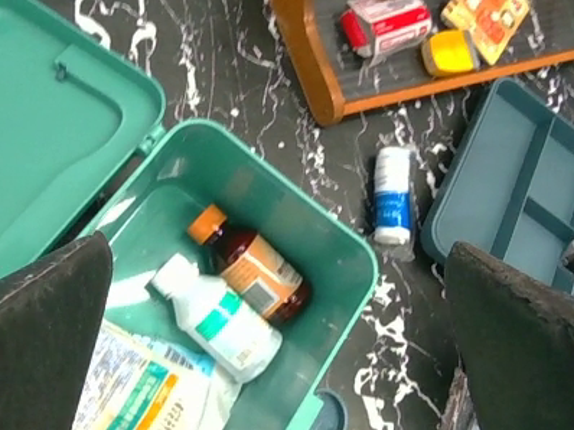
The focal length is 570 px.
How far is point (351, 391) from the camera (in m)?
0.453
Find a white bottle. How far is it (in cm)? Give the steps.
Location: (212, 313)
Edges: (162, 267), (267, 366)
Size in the image = sqrt((267 - 162)^2 + (366 - 267)^2) = 144 px
Actual size ≈ 9.9 cm
Distance = focal length * actual size / size in the image = 570 * 9.9 / 144 = 39.2 cm
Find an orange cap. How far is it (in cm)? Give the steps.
Location: (212, 218)
Edges: (193, 238), (220, 211)
Size in the image = sqrt((220 - 193)^2 + (238 - 211)^2) = 38 px
Actual size ≈ 2.7 cm
Distance = focal length * actual size / size in the image = 570 * 2.7 / 38 = 40.5 cm
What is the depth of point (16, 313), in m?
0.099
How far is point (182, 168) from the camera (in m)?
0.413
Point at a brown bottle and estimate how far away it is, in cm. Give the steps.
Location: (254, 269)
Edges: (200, 215), (298, 313)
Size in the image = sqrt((298 - 200)^2 + (313 - 215)^2) = 139 px
Actual size ≈ 10.0 cm
Distance = focal length * actual size / size in the image = 570 * 10.0 / 139 = 41.0 cm
